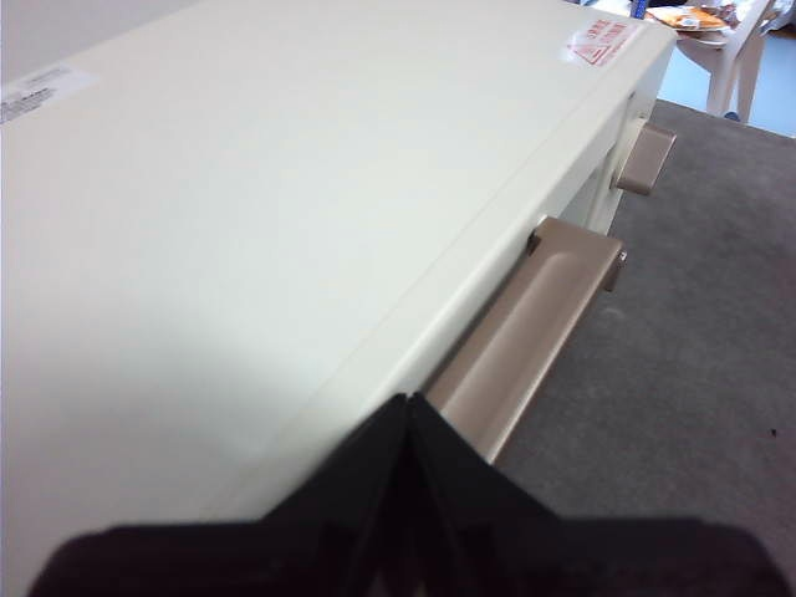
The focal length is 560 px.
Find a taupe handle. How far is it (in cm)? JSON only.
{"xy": [488, 384], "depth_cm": 14.4}
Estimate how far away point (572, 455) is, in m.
0.337
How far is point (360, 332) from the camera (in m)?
0.139
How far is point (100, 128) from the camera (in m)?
0.195
